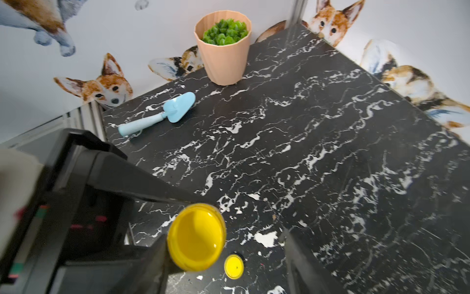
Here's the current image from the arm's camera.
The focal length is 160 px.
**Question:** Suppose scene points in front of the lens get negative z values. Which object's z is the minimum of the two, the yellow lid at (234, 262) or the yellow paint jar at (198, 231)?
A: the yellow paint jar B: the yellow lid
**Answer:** B

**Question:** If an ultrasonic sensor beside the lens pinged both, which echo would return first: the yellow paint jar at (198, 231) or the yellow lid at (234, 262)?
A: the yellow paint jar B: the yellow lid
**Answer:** A

